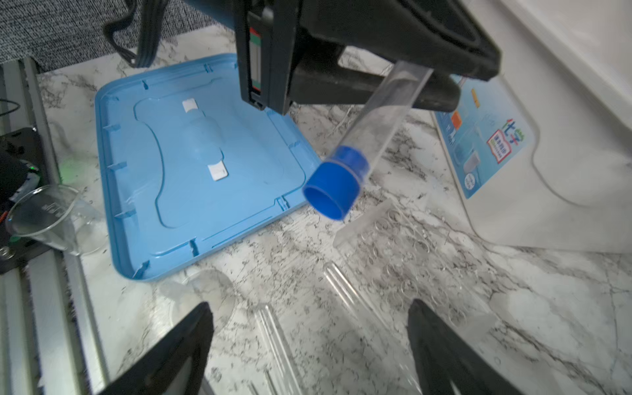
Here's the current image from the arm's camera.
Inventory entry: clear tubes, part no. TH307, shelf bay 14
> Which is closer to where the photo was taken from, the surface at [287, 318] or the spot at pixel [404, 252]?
surface at [287, 318]
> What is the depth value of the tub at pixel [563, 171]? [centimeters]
16.4
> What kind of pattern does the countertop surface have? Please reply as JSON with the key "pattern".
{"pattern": "marble-like veining"}
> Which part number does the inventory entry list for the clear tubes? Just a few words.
Part no. TH307
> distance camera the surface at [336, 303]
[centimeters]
22.0
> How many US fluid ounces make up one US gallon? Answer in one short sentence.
One US gallon is 128 US fluid ounces.
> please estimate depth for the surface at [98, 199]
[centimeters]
26.5
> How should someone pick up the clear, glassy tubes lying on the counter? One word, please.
Gently
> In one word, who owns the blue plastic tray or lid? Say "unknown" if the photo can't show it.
Unknown
